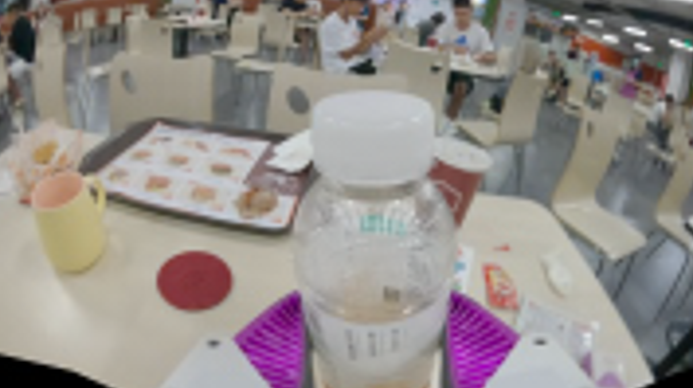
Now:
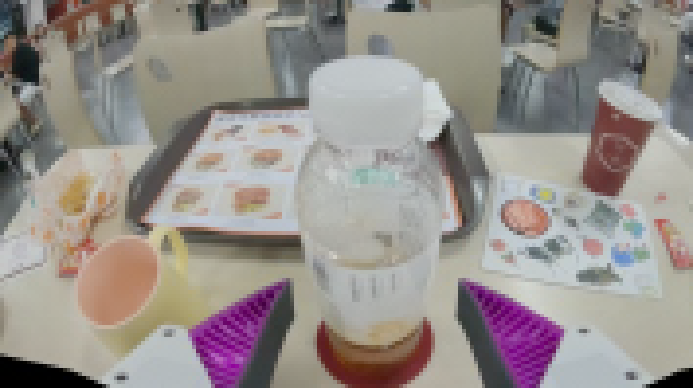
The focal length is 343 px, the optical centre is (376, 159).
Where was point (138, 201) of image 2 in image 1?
[86, 168]
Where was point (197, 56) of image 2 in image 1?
[159, 78]
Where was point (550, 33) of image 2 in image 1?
[498, 110]
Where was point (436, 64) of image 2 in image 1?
hidden
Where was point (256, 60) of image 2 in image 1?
[201, 91]
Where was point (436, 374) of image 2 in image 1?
[222, 311]
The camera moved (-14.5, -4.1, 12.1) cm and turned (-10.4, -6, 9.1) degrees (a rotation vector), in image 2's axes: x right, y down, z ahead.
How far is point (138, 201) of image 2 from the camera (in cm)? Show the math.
Same point in image 1: (86, 168)
Lens distortion: too large to triangulate
Depth by eye ≈ 33.8 cm
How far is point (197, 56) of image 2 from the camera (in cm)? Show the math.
Same point in image 1: (159, 78)
Lens distortion: too large to triangulate
Depth by eye ≈ 65.0 cm
